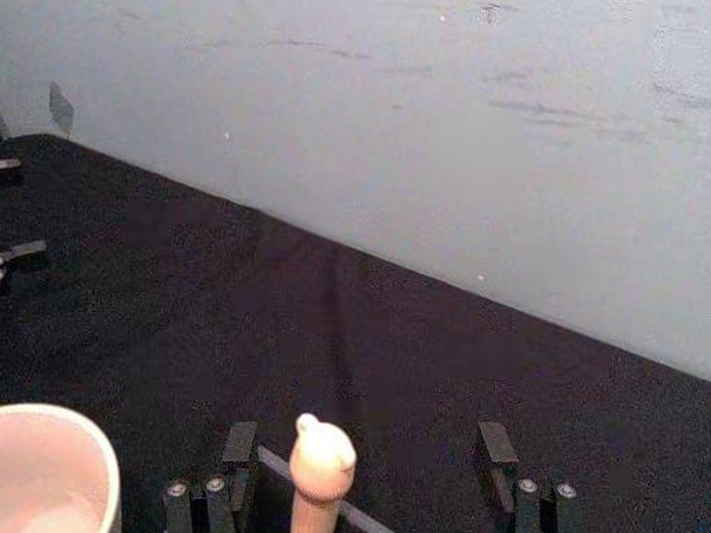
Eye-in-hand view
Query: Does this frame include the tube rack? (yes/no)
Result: no
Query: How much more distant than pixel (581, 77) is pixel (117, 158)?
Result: about 370 mm
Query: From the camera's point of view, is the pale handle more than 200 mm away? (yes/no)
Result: no
